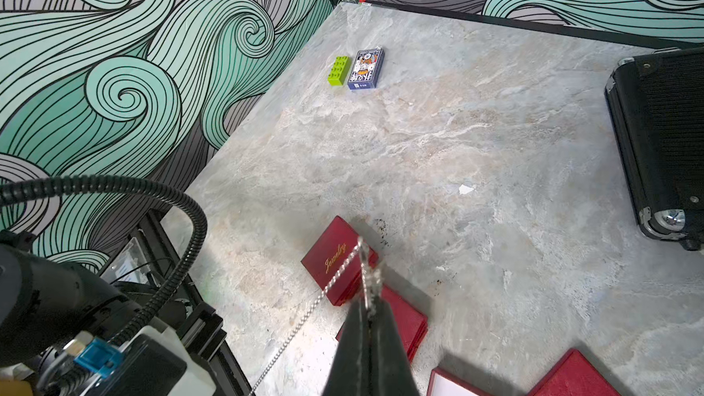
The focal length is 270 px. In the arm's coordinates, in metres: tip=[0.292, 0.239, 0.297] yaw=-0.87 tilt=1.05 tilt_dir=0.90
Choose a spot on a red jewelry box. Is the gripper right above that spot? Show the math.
Red jewelry box: pixel (409, 318)
Spot straight below the gripper: (368, 316)
Offset right in the image ≈ -0.038 m (measured in the arm's xy plane; from this camera angle, the point appears right of the landing spot)
Offset up in the image ≈ 0.012 m
Image right, in the arm's axes = (cos(yaw), sin(yaw)) = (cos(-0.87), sin(-0.87)) = (0.645, -0.764)
Image up, in the arm's axes = (-sin(yaw), cos(yaw)) = (0.764, 0.645)
Move = offset right * image right + offset up * image up = -0.038 * (0.645, -0.764) + 0.012 * (0.764, 0.645) = (-0.015, 0.037) m
Goal = tip + move = (0.292, 0.239) + (-0.015, 0.037) = (0.277, 0.276) m
Length of the move = sqrt((-0.015)^2 + 0.037^2) = 0.040 m
Lined up (within 0.02 m)? 0.040 >= 0.02, so no
